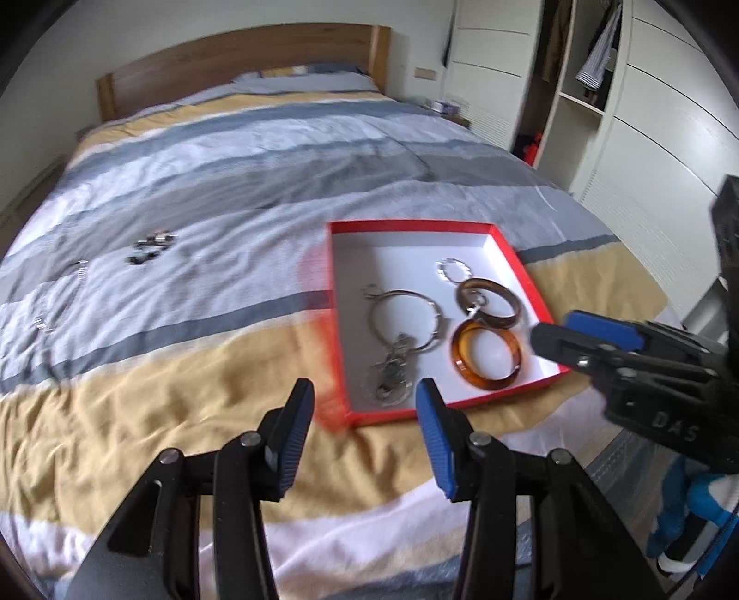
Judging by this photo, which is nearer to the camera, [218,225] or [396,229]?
[396,229]

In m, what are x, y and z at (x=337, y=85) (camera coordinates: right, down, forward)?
(-0.145, -1.176, 1.128)

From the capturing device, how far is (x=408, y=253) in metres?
0.323

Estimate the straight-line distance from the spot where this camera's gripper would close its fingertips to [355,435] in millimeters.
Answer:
83

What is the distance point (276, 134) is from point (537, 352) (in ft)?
2.473

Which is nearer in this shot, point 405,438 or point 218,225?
point 405,438

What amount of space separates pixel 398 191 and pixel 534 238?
0.729 ft

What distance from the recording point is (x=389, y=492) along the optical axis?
0.166 m

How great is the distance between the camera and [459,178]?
0.475 meters

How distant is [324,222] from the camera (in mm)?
347

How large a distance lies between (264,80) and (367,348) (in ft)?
5.139

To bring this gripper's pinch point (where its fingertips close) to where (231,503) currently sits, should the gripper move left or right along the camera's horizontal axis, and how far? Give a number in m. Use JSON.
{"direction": "left", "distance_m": 0.030}

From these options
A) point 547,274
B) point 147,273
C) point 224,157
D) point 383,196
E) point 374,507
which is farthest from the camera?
point 224,157

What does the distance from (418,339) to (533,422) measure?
13.1cm

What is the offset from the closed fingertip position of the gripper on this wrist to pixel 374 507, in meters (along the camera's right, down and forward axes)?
(0.006, 0.096, 0.027)

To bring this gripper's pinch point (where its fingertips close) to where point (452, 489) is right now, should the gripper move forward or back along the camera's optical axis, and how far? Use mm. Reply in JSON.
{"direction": "back", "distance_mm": 67}

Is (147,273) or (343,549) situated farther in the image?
(147,273)

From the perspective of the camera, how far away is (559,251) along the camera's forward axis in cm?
35.7

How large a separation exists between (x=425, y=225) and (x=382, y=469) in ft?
0.834

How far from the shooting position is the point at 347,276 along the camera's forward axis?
0.963 feet

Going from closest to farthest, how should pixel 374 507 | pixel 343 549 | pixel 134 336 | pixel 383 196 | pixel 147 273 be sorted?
pixel 343 549 < pixel 374 507 < pixel 134 336 < pixel 147 273 < pixel 383 196

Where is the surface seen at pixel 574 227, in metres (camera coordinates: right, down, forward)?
(0.397, -0.158, 0.415)

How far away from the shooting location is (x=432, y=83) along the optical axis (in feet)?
5.033

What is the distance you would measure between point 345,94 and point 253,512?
1516mm

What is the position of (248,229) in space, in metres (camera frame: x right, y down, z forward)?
(-0.150, -0.105, 0.333)

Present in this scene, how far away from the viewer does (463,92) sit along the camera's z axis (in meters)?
1.410

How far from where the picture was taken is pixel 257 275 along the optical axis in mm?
283
